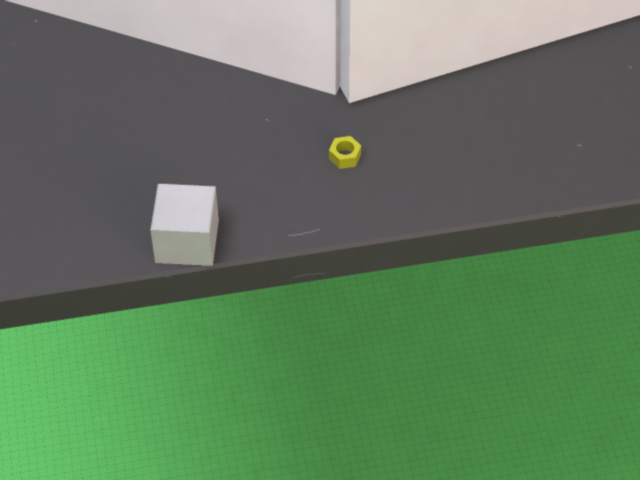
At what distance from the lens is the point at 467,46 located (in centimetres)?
97.9

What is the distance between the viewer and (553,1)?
0.978 metres

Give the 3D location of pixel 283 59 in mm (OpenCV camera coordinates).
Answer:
(-21, -106, 978)

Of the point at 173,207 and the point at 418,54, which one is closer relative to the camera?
the point at 173,207

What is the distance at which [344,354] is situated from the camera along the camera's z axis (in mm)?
1985

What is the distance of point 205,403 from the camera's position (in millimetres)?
1945

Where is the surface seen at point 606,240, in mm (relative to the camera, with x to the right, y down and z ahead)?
(359, 1, 2084)

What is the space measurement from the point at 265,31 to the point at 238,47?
0.089 feet

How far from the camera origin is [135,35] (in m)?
1.013

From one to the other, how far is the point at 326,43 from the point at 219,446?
40.38 inches

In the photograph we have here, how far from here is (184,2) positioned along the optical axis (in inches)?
38.28

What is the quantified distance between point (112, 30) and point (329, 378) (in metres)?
1.001

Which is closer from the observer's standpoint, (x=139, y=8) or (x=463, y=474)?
(x=139, y=8)

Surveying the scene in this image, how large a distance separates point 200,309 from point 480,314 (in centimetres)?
34.0

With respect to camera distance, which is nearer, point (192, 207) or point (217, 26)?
point (192, 207)

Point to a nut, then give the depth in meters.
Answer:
[342, 146], 0.957 meters

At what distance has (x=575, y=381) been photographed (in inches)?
77.17

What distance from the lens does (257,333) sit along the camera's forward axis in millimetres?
2003
